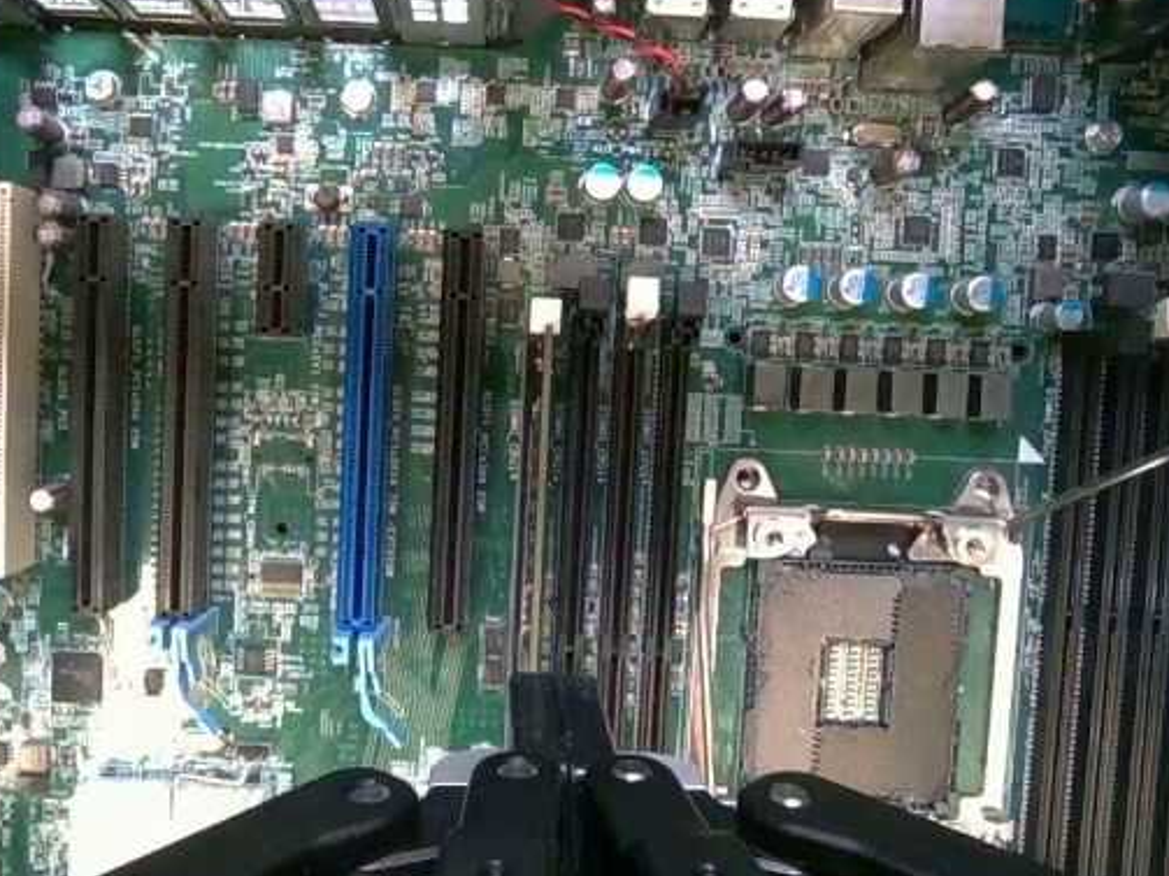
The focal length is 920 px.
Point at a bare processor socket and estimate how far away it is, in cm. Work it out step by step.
Pixel: (858, 668)
Opposite edges: (752, 673), (986, 689)
Apparent size = sqrt((986 - 752)^2 + (689 - 673)^2) = 235 px
True size: about 5.6 cm
Distance from the camera = focal length * true size / apparent size = 920 * 5.6 / 235 = 21.9 cm
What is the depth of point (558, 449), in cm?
21.1
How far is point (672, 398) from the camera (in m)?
0.209
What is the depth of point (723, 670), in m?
0.213
